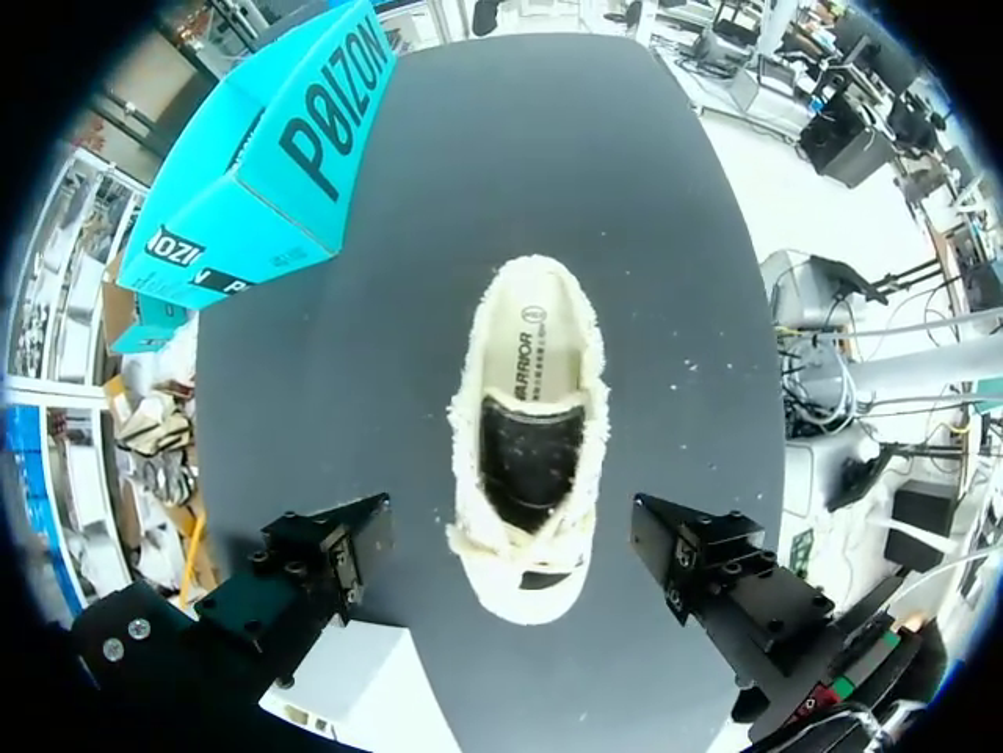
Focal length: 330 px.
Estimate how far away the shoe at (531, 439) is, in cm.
15.6
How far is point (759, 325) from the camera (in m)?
0.245
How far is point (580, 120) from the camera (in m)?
0.273
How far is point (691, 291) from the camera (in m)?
0.251
